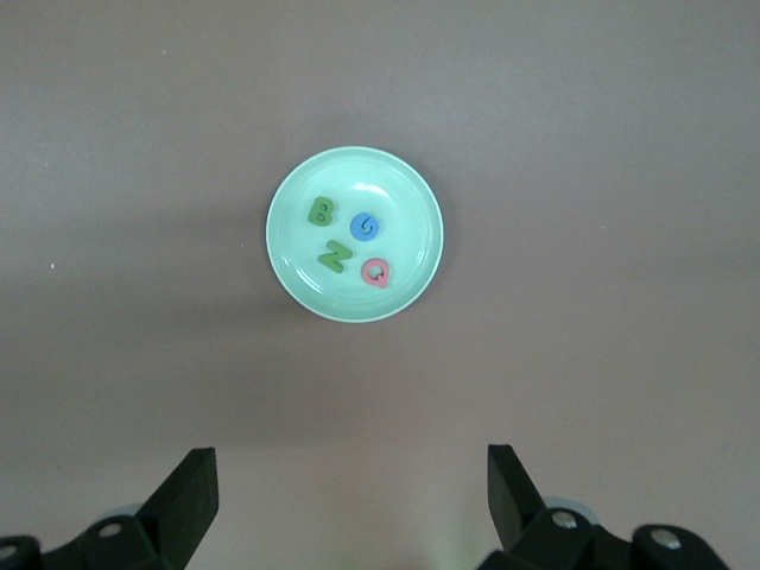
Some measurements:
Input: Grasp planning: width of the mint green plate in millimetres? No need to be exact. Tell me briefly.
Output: About 197 millimeters.
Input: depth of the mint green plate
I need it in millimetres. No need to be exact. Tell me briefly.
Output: About 526 millimeters.
